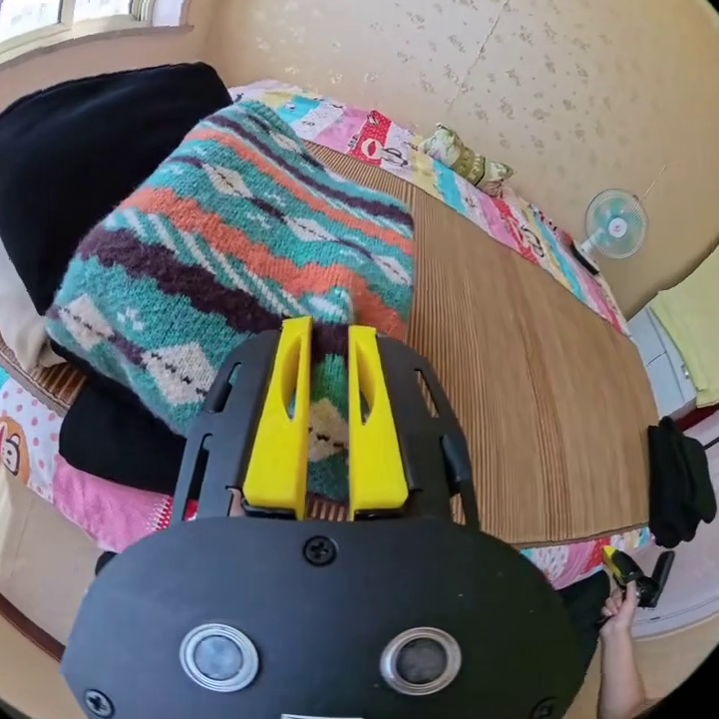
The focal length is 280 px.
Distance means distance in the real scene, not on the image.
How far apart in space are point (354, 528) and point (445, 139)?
1.791m

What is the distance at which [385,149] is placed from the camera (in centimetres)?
108.1

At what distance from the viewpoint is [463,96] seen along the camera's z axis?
1.194 m

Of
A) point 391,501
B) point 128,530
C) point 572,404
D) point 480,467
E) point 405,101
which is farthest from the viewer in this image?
point 405,101

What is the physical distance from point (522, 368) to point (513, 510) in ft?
1.093

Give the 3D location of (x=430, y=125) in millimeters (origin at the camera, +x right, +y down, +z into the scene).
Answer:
(495, -1479, 1395)

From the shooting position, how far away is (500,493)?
1.428ft

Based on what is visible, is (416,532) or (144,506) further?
(144,506)

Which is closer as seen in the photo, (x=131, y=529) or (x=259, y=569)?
(x=259, y=569)

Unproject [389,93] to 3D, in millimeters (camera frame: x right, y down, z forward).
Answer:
(232, -1645, 1268)

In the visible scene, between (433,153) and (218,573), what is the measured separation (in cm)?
176.6

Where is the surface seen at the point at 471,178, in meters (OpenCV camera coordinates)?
(0.656, -1.000, 1.324)

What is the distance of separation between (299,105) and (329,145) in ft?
1.864

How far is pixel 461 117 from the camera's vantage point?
130.7cm

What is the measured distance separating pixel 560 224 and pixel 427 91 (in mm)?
1358

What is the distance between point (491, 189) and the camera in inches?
53.80

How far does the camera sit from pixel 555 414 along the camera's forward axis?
0.601m

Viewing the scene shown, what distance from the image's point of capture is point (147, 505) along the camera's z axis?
8.03 inches

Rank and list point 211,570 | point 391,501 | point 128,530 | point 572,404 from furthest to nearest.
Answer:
1. point 572,404
2. point 128,530
3. point 391,501
4. point 211,570

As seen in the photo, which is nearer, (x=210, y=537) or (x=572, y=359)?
(x=210, y=537)

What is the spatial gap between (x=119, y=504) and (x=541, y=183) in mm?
2418

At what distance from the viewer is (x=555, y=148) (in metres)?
1.276

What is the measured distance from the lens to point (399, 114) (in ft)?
4.499
